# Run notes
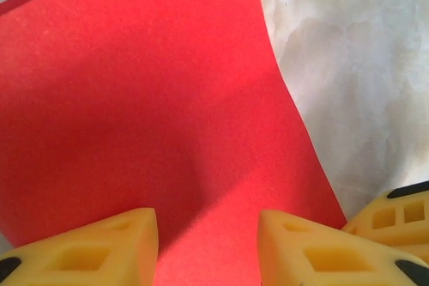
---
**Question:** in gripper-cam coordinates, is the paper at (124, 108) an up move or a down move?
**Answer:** up

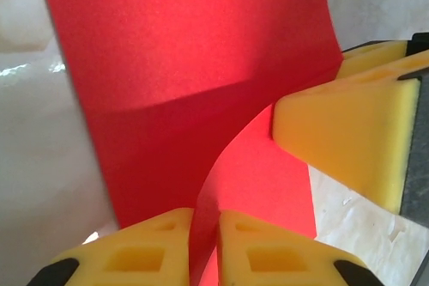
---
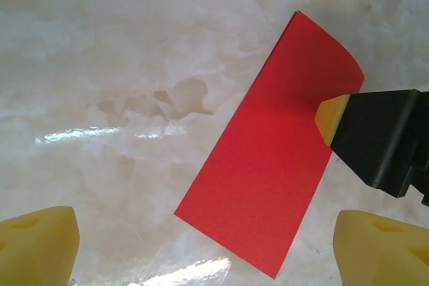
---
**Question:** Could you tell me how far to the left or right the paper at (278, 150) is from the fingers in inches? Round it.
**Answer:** right by 2 inches

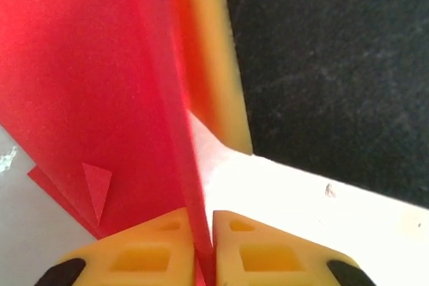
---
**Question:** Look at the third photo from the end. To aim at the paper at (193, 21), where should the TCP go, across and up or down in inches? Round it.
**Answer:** left by 0 inches, up by 2 inches

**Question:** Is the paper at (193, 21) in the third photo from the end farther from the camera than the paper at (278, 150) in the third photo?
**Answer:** no

